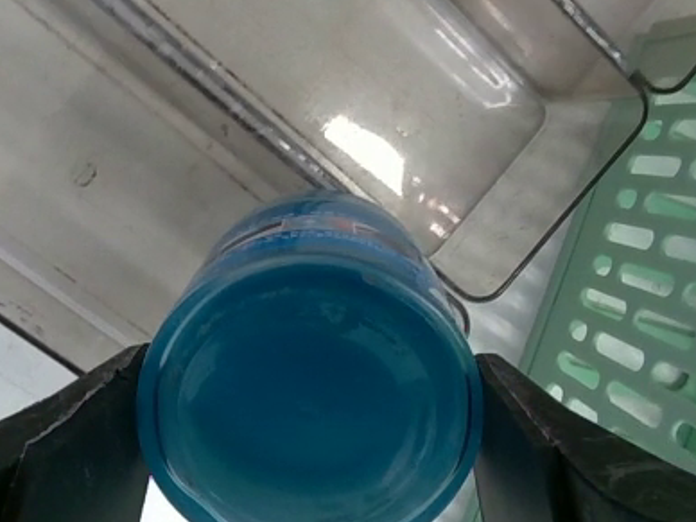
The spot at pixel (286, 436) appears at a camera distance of 0.132 meters.
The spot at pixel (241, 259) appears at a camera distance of 0.131 meters.
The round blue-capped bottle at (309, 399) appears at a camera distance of 0.131 meters.
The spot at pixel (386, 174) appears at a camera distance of 0.249 meters.
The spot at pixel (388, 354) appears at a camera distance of 0.129 meters.
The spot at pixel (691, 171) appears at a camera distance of 0.215 meters.
